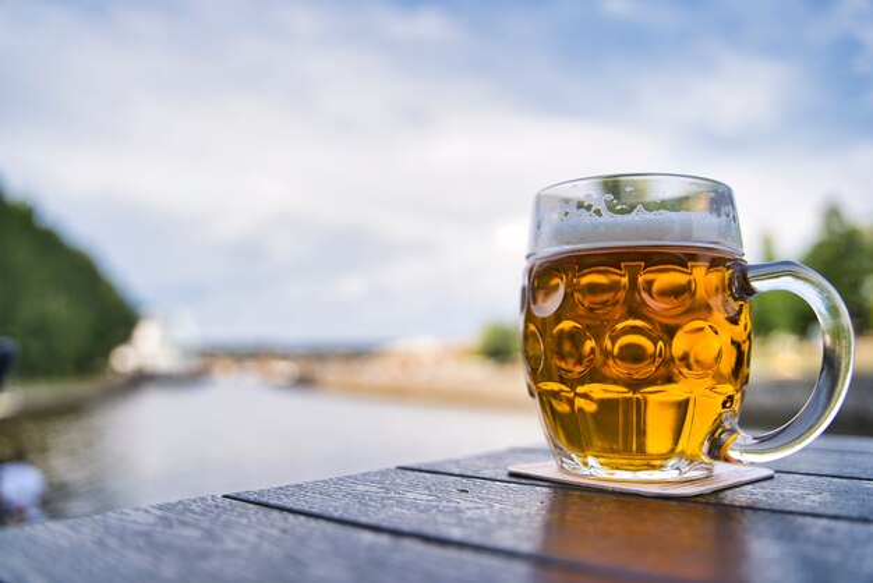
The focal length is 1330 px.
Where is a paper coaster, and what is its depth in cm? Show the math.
Position in the image: (650, 488)
Edge pixels: (508, 469), (770, 477)
Size in the image = sqrt((770 - 508)^2 + (477 - 469)^2) = 262 px
True size ≈ 11.2 cm
Depth = focal length * true size / size in the image = 1330 * 11.2 / 262 = 56.9 cm
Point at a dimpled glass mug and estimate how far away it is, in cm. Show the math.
Position in the image: (657, 328)
Edge pixels: (548, 188), (760, 459)
Size in the image = sqrt((760 - 548)^2 + (459 - 188)^2) = 344 px
True size ≈ 14.5 cm
Depth = focal length * true size / size in the image = 1330 * 14.5 / 344 = 56.1 cm
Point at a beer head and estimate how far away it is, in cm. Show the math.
Position in the image: (633, 214)
Edge pixels: (533, 216), (734, 211)
Size in the image = sqrt((734 - 533)^2 + (216 - 211)^2) = 201 px
True size ≈ 8.6 cm
Depth = focal length * true size / size in the image = 1330 * 8.6 / 201 = 56.9 cm
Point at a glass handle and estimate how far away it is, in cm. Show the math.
Position in the image: (827, 375)
Edge pixels: (774, 459), (813, 271)
Size in the image = sqrt((813 - 774)^2 + (459 - 271)^2) = 192 px
True size ≈ 7.8 cm
Depth = focal length * true size / size in the image = 1330 * 7.8 / 192 = 54.0 cm
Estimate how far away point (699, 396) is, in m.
0.553
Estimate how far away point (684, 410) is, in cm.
55.2
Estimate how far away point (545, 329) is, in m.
0.579
